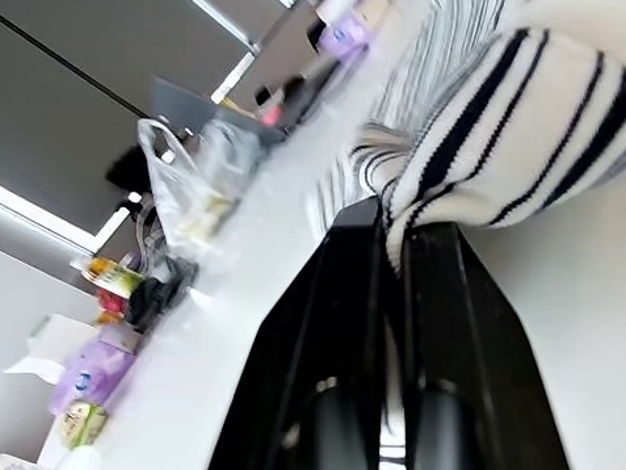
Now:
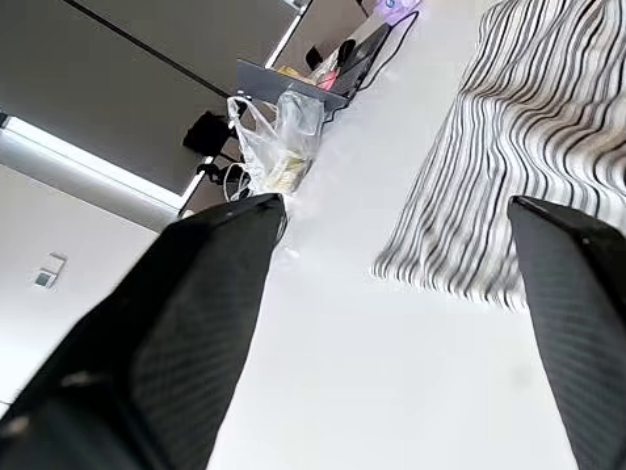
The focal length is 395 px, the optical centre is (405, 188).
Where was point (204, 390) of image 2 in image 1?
on the gripper
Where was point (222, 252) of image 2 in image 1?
on the gripper
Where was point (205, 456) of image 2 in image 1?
on the gripper
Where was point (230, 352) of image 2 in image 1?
on the gripper
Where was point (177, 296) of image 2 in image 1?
on the gripper
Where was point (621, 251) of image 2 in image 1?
on the gripper
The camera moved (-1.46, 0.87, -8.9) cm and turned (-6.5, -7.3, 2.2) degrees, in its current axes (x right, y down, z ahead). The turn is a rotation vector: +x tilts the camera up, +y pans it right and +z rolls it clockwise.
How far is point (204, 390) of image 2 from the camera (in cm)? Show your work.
In image 1: it moves with the camera, so can't triangulate
Depth ≈ 6.6 cm
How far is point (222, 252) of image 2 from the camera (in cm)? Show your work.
In image 1: it moves with the camera, so can't triangulate
Depth ≈ 7.1 cm
